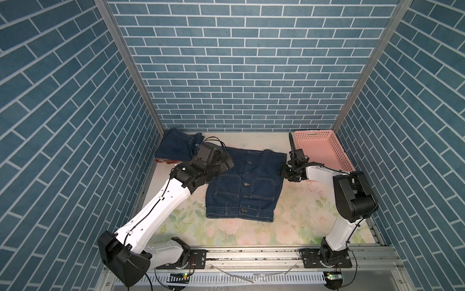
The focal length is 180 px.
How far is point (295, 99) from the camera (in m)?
1.08
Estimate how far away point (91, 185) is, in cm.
66.7
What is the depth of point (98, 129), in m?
0.71
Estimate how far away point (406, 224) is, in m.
0.72
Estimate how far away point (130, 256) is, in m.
0.37
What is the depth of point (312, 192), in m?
0.96
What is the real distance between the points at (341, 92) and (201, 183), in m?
0.98
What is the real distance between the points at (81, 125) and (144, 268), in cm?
53.0
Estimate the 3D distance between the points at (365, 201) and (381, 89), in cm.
64.2
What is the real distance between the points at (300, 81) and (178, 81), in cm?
67.9
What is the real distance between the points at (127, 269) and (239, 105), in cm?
92.6
